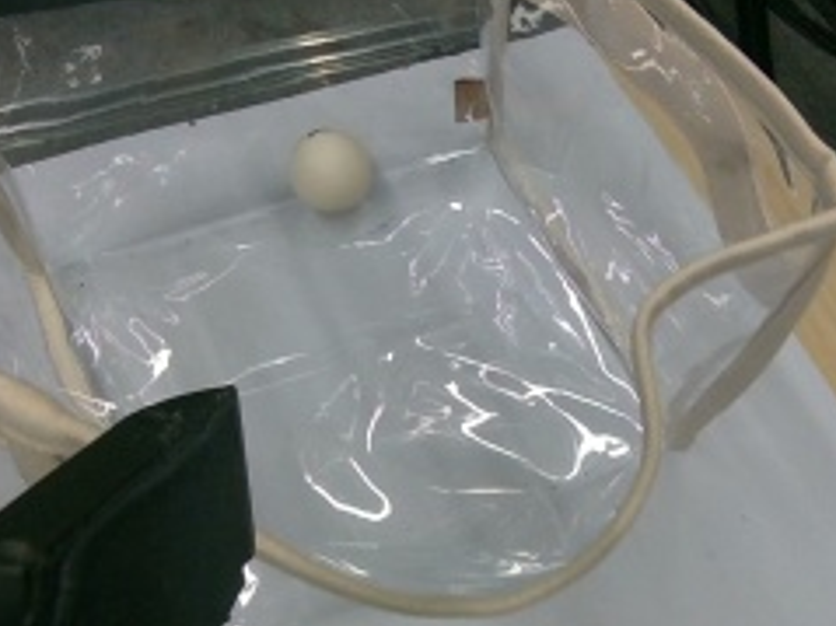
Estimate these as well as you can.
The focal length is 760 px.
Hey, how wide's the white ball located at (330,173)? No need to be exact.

4 centimetres

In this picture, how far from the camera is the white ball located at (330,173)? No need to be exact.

Close to 40 centimetres.

